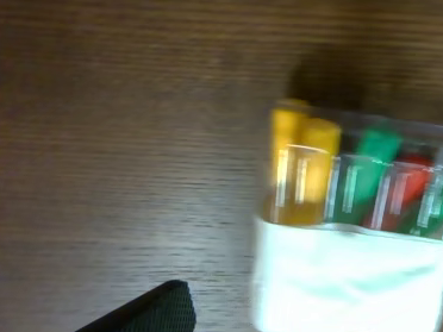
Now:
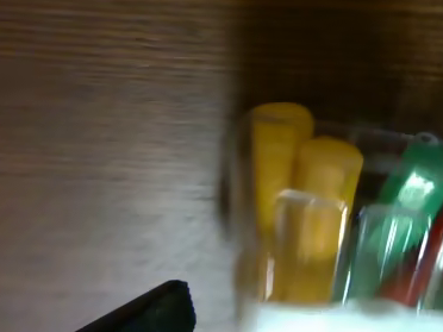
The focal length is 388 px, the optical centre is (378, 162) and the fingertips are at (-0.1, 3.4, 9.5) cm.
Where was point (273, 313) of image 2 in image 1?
[279, 232]
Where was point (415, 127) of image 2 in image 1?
[374, 113]
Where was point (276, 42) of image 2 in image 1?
[289, 62]
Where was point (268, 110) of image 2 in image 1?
[282, 100]
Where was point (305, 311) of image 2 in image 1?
[301, 229]
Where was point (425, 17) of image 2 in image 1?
[378, 47]
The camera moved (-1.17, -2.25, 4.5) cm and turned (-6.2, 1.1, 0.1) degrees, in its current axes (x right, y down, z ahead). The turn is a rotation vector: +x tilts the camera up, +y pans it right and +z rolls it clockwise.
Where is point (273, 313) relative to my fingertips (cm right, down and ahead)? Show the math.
Match in image 1: (279, 232)
Lens distortion: small
With the camera's turn undone = (279, 232) rotated by (6.2, -1.1, -0.1) degrees = (273, 190)
Parallax in y = 190 - 313 = -123 px
Pixels from centre = 190 - 162 = 28 px
Depth = (focal length * move down - pixels from centre * move ahead) / parallax = (388 * (-2.25) - 28 * 4.5) / (-123) = (-873 - 126) / (-123) = -999 / (-123) = 8.1 cm
Right of the camera = (x - centre x) * depth / focal length = (273 - 378) * 8.1 / 388 = -2.2 cm
Down from the camera = (y - centre y) * depth / focal length = (313 - 162) * 8.1 / 388 = 3.2 cm
From the fingertips = (right, down, depth) - fingertips = (-2.2, 3.2, 8.1) - (-0.1, 3.4, 9.5) = (-2.1, -0.2, -1.4) cm
Is that point where the fingertips would close? maybe
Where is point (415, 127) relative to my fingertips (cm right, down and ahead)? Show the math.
Match in image 1: (374, 113)
Lens distortion: small
With the camera's turn undone = (374, 113) rotated by (6.2, -1.1, -0.1) degrees = (366, 70)
Parallax in y = 70 - 127 = -57 px
Pixels from centre = 70 - 162 = -92 px
Depth = (focal length * move down - pixels from centre * move ahead) / parallax = (388 * (-2.25) - (-92) * 4.5) / (-57) = (-873 - (-414)) / (-57) = -459 / (-57) = 8.1 cm
Right of the camera = (x - centre x) * depth / focal length = (415 - 378) * 8.1 / 388 = 0.8 cm
Down from the camera = (y - centre y) * depth / focal length = (127 - 162) * 8.1 / 388 = -0.7 cm
From the fingertips = (right, down, depth) - fingertips = (0.8, -0.7, 8.1) - (-0.1, 3.4, 9.5) = (0.9, -4.1, -1.4) cm
Is that point where the fingertips would close? no
